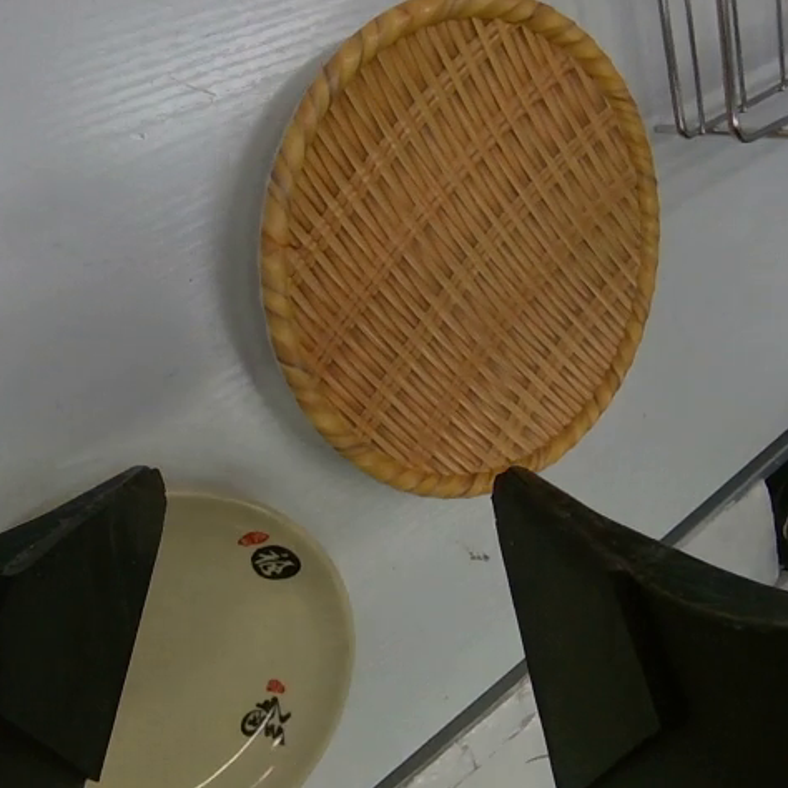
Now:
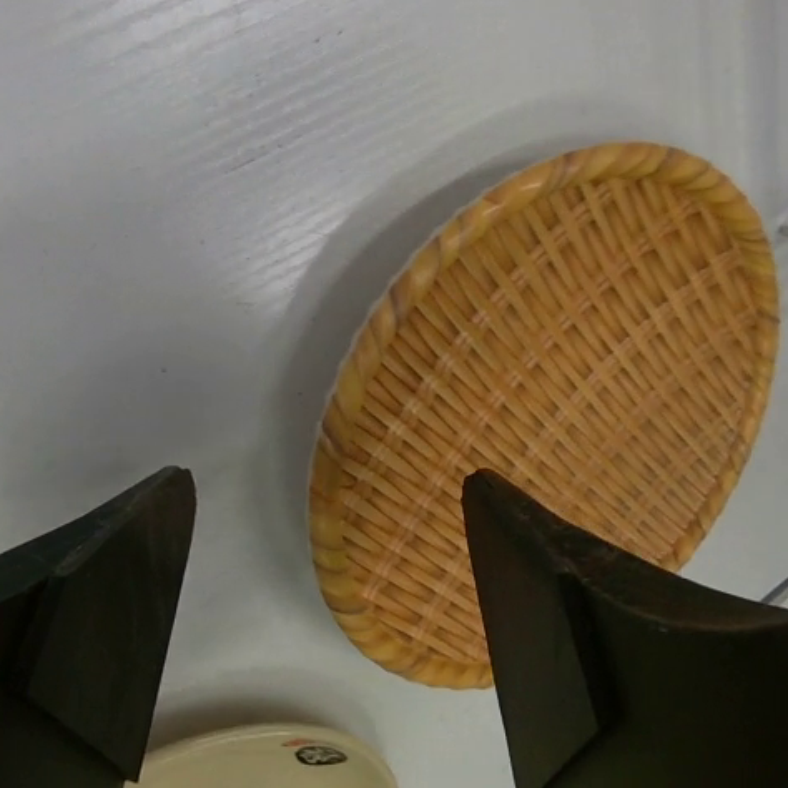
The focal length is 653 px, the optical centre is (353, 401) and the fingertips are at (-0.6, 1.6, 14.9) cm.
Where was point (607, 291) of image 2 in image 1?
[507, 133]
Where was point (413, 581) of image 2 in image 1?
[354, 369]
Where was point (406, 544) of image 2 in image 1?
[347, 330]
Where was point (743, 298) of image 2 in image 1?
[624, 157]
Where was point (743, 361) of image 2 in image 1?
[632, 219]
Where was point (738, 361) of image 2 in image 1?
[628, 218]
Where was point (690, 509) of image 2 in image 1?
[605, 359]
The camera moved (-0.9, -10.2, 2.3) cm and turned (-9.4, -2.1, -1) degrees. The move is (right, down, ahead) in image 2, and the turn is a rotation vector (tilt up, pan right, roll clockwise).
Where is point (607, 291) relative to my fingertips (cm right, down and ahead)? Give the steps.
Same point in image 1: (507, 133)
Lens distortion: small
Without the rotation = (507, 133) rotated by (9.4, 2.1, 1) degrees = (553, -3)
Shift in y = -3 - 291 = -294 px
Pixels from centre = -3 - 401 = -404 px
Depth = (focal length * move down - pixels from centre * move ahead) / shift = (653 * (-10.2) - (-404) * 2.3) / (-294) = (-6660.6 - (-929.2)) / (-294) = -5731.4 / (-294) = 19.5 cm
Right of the camera = (x - centre x) * depth / focal length = (607 - 353) * 19.5 / 653 = 7.6 cm
Down from the camera = (y - centre y) * depth / focal length = (291 - 401) * 19.5 / 653 = -3.3 cm
Offset = (right, down, depth) - fingertips = (7.6, -3.3, 19.5) - (-0.6, 1.6, 14.9) = (8.2, -4.9, 4.6) cm
Is that point where the fingertips would close? no
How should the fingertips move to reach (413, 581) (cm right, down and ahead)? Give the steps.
Same point in image 1: (354, 369)
Lens distortion: small
Without the rotation = (354, 369) rotated by (9.4, 2.1, 1) degrees = (380, 260)
Shift in y = 260 - 581 = -321 px
Pixels from centre = 260 - 401 = -141 px
Depth = (focal length * move down - pixels from centre * move ahead) / shift = (653 * (-10.2) - (-141) * 2.3) / (-321) = (-6660.6 - (-324.3)) / (-321) = -6336.3 / (-321) = 19.7 cm
Right of the camera = (x - centre x) * depth / focal length = (413 - 353) * 19.7 / 653 = 1.8 cm
Down from the camera = (y - centre y) * depth / focal length = (581 - 401) * 19.7 / 653 = 5.4 cm
Offset = (right, down, depth) - fingertips = (1.8, 5.4, 19.7) - (-0.6, 1.6, 14.9) = (2.4, 3.8, 4.8) cm
Is that point where the fingertips would close? no
